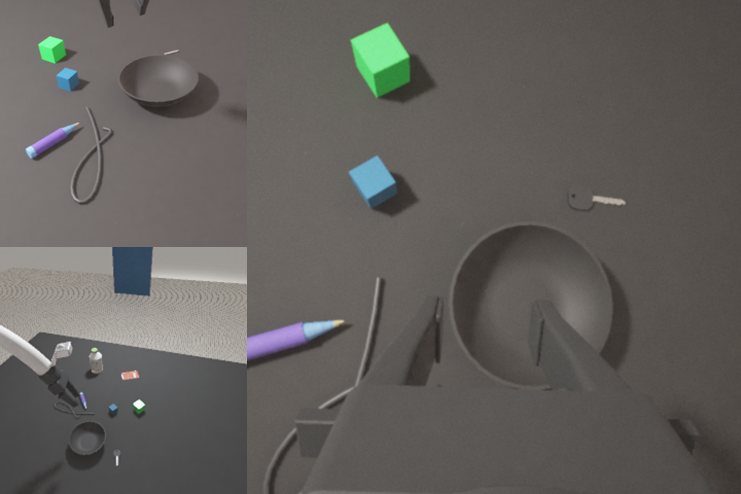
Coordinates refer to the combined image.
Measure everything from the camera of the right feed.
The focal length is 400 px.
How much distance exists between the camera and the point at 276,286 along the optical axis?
0.327 metres

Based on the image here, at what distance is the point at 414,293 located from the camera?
1.140 feet

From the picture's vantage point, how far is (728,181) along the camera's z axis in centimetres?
43.1

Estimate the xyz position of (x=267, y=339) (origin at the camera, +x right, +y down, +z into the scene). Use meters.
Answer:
(-0.179, 0.073, 0.302)

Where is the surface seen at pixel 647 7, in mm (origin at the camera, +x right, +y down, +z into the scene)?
(161, -252, 458)

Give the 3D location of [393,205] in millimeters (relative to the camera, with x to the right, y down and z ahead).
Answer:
(-91, -37, 361)

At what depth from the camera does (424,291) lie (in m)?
0.350

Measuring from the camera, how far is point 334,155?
1.181ft

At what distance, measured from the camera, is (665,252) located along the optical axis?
401 millimetres

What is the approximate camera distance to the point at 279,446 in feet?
0.975

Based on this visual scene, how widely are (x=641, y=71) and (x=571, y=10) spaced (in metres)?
0.096

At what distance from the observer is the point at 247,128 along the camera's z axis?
35.1 cm

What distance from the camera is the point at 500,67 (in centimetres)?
41.0
